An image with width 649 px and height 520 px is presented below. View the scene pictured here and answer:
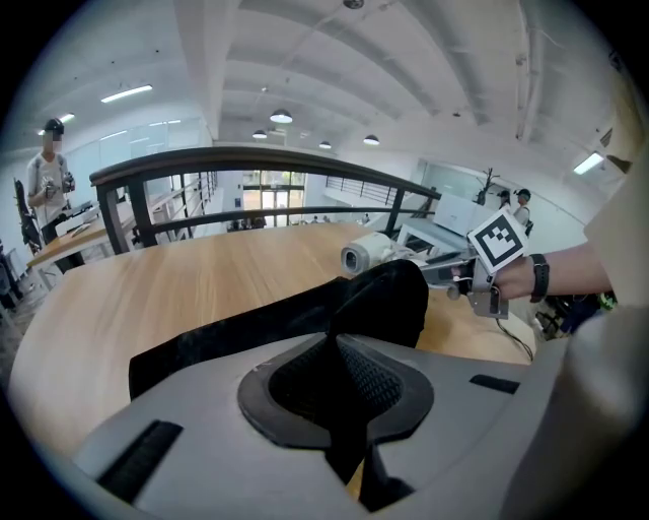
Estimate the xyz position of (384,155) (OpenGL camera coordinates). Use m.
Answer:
(2.252, 4.117, -5.318)

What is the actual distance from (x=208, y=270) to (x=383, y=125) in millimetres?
7339

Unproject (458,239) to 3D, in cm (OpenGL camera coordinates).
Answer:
(89.5, 13.1, -87.0)

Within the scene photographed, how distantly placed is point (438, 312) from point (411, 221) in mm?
971

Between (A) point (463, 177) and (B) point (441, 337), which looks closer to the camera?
(B) point (441, 337)

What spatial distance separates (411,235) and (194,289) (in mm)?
1193

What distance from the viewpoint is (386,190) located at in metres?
5.831

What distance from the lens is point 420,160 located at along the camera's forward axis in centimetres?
485.9

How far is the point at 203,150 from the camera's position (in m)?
0.341

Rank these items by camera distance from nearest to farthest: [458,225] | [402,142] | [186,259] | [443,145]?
[186,259], [458,225], [443,145], [402,142]

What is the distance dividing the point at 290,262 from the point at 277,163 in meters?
0.399

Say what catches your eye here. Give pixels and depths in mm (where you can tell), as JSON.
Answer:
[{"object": "black bag", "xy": [381, 304]}, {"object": "hair dryer", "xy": [366, 252], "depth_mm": 306}, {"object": "person", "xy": [50, 181]}]

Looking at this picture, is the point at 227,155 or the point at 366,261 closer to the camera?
the point at 366,261

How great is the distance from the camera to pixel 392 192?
18.496 ft

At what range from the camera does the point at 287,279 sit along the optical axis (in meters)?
0.297

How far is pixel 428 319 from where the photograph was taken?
0.826ft

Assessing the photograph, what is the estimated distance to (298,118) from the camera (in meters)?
4.560

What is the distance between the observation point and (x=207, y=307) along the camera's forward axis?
0.665 ft
